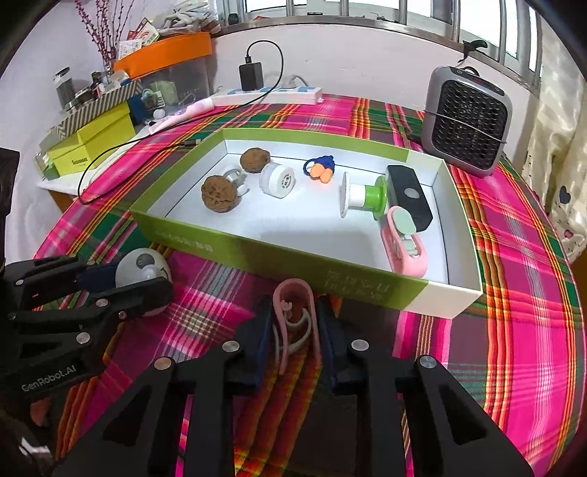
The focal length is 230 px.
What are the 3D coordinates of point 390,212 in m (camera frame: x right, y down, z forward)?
(0.066, -0.023, 0.141)

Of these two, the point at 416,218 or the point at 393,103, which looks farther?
the point at 393,103

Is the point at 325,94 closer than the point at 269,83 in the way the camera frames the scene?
Yes

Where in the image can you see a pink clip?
(316,333)

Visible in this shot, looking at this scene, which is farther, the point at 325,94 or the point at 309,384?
the point at 325,94

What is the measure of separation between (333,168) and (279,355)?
0.521 feet

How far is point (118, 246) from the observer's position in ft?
0.547

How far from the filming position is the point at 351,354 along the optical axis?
0.242 ft

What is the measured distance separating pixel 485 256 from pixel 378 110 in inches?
14.11

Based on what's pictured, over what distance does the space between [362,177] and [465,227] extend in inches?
4.36

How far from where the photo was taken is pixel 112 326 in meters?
0.080

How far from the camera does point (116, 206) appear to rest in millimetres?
207

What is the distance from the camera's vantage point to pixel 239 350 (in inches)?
2.95

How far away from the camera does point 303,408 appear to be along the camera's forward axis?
91 mm

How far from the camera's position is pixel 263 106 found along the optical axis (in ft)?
1.247

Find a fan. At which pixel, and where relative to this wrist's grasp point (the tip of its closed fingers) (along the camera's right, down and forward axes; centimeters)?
(466, 121), offset (20.5, -18.3, 4.6)

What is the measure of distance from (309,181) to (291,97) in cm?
28.7

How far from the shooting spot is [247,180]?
20.8 centimetres

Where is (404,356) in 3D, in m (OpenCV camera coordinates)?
(0.063, 0.062, 0.104)
